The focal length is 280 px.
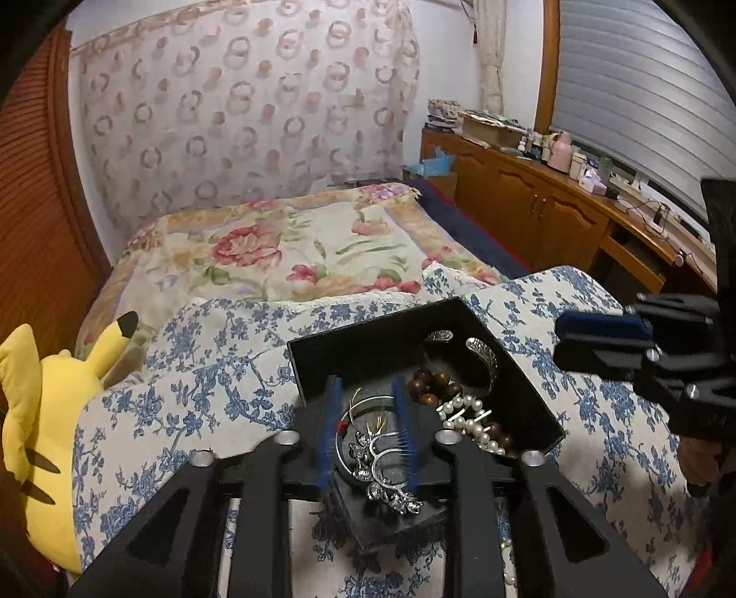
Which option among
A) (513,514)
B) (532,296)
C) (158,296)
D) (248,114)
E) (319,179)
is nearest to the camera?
(513,514)

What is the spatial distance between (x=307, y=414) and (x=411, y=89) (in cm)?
219.8

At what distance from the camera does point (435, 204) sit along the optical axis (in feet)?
3.783

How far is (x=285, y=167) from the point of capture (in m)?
1.669

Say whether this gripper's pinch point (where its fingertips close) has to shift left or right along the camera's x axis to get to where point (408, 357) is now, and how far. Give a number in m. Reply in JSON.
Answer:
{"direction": "right", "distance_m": 0.031}

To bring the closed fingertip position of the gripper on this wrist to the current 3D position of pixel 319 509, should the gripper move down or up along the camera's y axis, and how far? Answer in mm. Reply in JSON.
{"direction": "down", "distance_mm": 88}

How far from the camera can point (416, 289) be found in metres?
0.710

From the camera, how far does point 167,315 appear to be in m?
0.607

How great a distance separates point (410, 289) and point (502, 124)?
1.294 m

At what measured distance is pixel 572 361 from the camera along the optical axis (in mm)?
104

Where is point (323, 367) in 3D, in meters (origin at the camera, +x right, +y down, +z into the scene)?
(-0.029, 0.036, 0.186)

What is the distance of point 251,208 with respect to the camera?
1.096 meters

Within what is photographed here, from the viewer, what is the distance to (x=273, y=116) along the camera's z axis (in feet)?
4.585

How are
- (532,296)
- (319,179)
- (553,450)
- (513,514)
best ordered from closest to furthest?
(513,514) → (553,450) → (532,296) → (319,179)

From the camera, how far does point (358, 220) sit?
102.7cm

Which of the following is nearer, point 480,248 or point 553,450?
point 553,450

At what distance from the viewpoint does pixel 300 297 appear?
2.255ft

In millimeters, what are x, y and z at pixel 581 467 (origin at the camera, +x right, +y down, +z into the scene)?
(171, 123, 152)

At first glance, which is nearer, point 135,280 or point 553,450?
point 553,450

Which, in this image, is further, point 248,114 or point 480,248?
point 248,114

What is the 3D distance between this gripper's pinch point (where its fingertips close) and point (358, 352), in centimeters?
6.1

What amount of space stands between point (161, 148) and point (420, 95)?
1843mm

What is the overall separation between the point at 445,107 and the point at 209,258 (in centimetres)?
186.7

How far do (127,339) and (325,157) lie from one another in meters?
1.746

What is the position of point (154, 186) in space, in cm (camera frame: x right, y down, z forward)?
(-139.0, -83.1, 131.8)

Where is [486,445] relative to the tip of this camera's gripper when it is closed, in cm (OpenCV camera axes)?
(7.3, 4.7, 1.9)

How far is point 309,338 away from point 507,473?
13.4 cm
